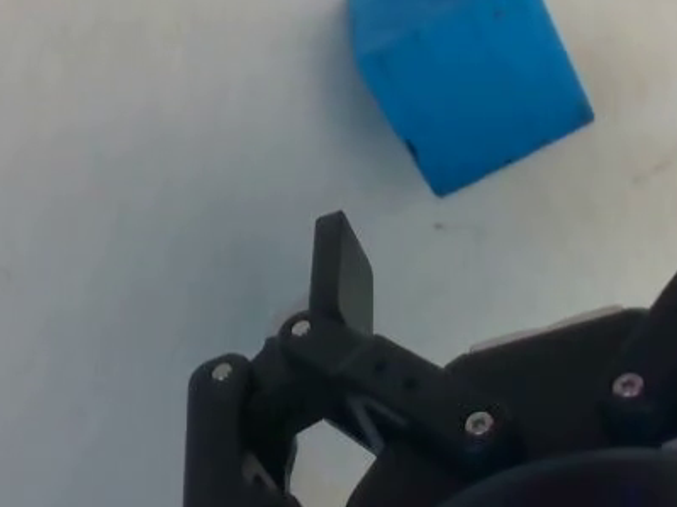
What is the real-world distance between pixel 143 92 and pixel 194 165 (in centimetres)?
2.9

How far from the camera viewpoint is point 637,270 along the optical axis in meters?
0.370

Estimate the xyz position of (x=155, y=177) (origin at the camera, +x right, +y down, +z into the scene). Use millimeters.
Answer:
(-59, -24, 338)

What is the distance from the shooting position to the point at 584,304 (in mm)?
378

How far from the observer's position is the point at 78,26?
1.014 feet

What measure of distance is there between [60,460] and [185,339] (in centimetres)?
7.8

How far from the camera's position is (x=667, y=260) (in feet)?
1.210

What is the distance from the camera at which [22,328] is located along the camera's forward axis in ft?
1.208

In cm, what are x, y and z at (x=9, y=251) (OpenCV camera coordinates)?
(-10.9, 0.0, 35.1)

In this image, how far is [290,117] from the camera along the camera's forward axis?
1.080ft

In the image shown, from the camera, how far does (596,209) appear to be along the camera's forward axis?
0.355 meters

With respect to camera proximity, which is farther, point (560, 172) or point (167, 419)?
point (167, 419)

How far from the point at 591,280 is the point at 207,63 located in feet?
0.515

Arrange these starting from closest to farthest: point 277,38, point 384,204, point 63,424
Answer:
1. point 277,38
2. point 384,204
3. point 63,424

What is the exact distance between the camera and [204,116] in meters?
0.327

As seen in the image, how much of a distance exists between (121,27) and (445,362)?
0.169 meters

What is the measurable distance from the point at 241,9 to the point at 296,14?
0.052 ft

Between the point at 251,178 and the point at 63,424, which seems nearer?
the point at 251,178

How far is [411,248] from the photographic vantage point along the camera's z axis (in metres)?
0.360

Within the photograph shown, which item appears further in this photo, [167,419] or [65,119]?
[167,419]

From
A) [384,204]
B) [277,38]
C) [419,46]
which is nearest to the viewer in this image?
[419,46]

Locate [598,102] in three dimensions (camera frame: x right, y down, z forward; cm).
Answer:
(8.3, -4.8, 33.3)

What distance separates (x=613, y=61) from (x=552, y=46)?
0.202 ft
